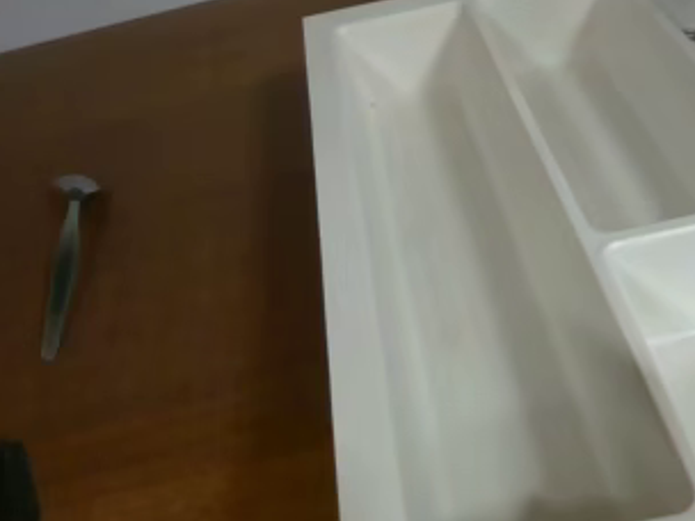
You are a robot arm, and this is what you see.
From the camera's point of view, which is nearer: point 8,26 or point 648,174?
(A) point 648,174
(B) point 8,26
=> A
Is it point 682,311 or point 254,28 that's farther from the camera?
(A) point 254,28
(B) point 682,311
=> A
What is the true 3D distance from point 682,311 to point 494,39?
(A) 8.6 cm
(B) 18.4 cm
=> B
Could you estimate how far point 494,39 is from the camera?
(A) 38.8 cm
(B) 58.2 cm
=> A
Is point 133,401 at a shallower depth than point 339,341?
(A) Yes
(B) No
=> B
